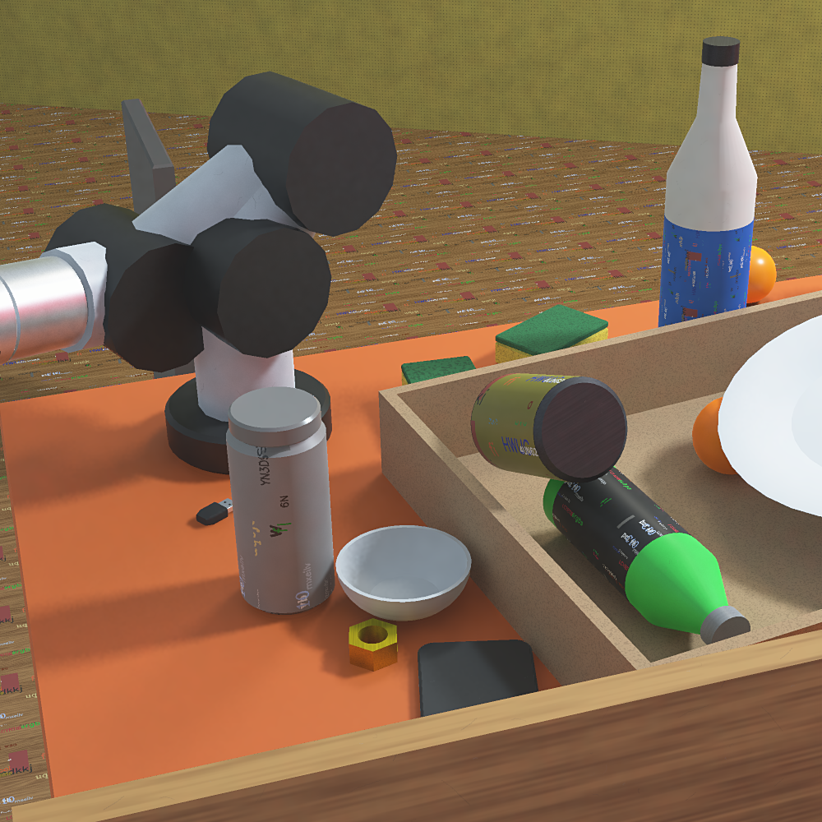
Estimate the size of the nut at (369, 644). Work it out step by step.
Real span ≈ 3.1 cm
Opposite edges: (349, 645), (396, 644)
Span in pixels = √((396 - 349)² + (645 - 644)²) = 47 px
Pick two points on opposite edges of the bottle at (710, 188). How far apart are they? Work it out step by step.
Real span ≈ 23.7 cm
Opposite edges: (703, 317), (720, 36)
Span in pixels = √((720 - 703)² + (317 - 36)²) = 282 px
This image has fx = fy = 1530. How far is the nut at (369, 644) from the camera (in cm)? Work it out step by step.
Depth = focal length · real span / span in pixels = 1530 · 3.1 / 47 = 100.9 cm
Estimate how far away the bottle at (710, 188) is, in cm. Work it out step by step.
Depth = focal length · real span / span in pixels = 1530 · 23.7 / 282 = 128.6 cm
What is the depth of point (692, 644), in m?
1.031
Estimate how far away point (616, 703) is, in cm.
69.0
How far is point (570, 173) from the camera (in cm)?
403.8
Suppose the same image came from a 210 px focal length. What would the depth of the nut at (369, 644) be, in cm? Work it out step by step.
Depth = focal length · real span / span in pixels = 210 · 3.1 / 47 = 13.9 cm
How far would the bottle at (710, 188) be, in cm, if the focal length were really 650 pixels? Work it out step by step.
Depth = focal length · real span / span in pixels = 650 · 23.7 / 282 = 54.6 cm
